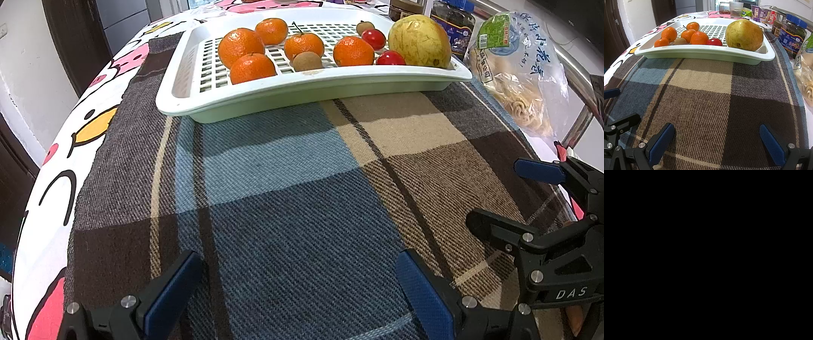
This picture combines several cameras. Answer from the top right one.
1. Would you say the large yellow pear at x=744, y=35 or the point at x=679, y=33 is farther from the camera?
the point at x=679, y=33
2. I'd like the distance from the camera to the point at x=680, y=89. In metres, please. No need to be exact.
0.15 metres
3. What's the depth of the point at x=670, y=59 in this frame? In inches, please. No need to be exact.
8 inches
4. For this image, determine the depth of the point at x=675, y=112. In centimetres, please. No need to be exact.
12 centimetres
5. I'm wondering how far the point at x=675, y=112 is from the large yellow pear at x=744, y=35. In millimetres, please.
149 millimetres
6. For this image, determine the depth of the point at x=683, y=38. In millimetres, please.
199 millimetres
